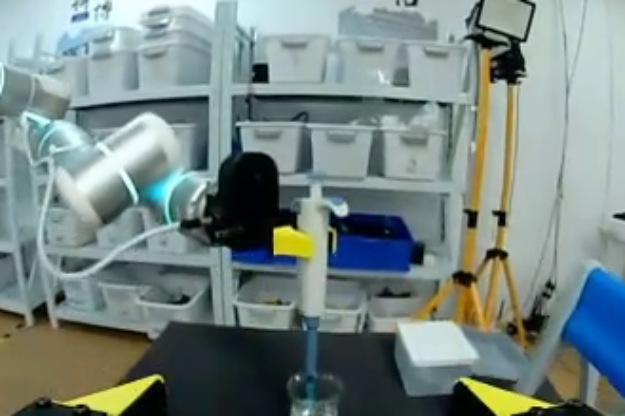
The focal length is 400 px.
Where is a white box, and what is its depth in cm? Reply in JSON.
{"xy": [339, 145], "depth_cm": 168.7}
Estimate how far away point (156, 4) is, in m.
2.126
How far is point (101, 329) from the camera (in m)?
2.193
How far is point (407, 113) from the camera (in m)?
2.062
